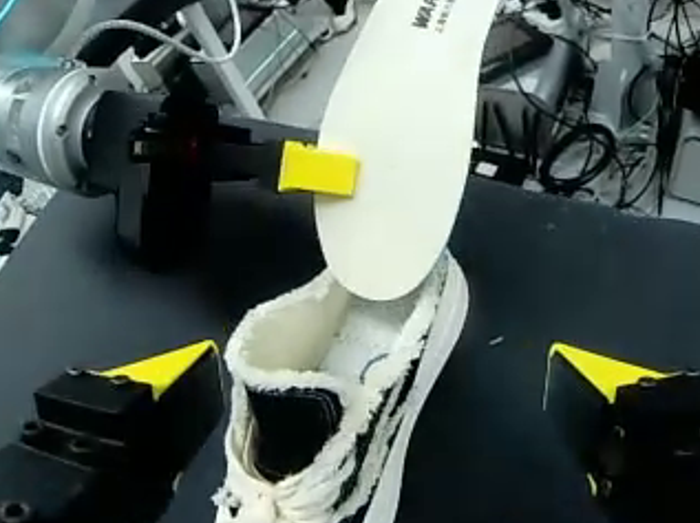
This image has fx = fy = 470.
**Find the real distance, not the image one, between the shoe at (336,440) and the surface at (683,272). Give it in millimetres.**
239 millimetres

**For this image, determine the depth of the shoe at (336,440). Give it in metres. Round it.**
0.19 metres

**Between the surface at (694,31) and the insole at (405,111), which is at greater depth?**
the surface at (694,31)

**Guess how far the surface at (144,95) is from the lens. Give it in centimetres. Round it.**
26 centimetres

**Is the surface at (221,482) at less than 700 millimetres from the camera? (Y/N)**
Y

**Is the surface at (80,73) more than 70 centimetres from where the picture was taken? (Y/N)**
N

